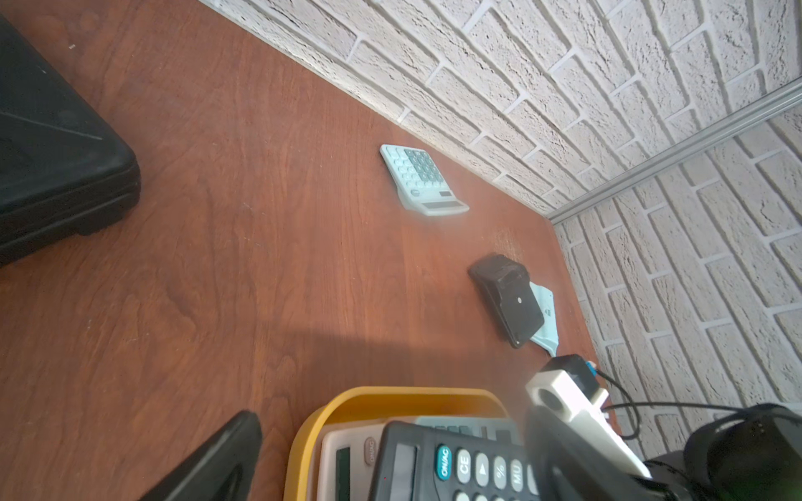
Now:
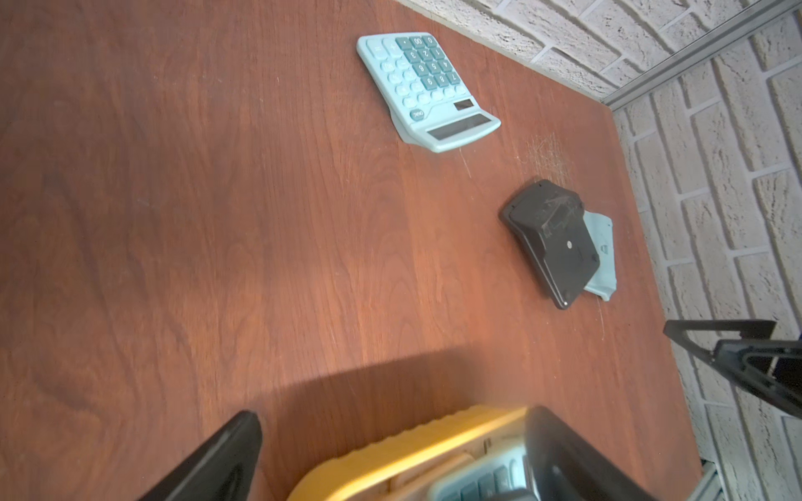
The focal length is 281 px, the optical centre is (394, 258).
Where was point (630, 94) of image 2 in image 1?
[564, 214]
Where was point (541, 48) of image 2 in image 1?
[499, 173]
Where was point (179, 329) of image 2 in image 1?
[252, 284]
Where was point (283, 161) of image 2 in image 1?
[328, 202]
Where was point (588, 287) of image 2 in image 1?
[536, 338]
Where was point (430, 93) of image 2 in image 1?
[424, 182]
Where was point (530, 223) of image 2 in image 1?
[489, 277]
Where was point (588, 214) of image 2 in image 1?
[534, 284]
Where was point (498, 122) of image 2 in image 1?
[468, 207]
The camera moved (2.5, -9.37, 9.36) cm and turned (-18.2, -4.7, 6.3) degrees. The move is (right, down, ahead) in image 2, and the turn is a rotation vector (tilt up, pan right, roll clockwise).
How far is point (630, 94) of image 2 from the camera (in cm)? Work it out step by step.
Same point in image 1: (564, 214)
Lens distortion: small, but non-square pixels can throw off triangulation
Estimated depth: about 61.0 cm
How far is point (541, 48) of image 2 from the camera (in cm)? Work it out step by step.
Same point in image 1: (499, 173)
Lens distortion: small, but non-square pixels can throw off triangulation
Estimated depth: about 48.9 cm
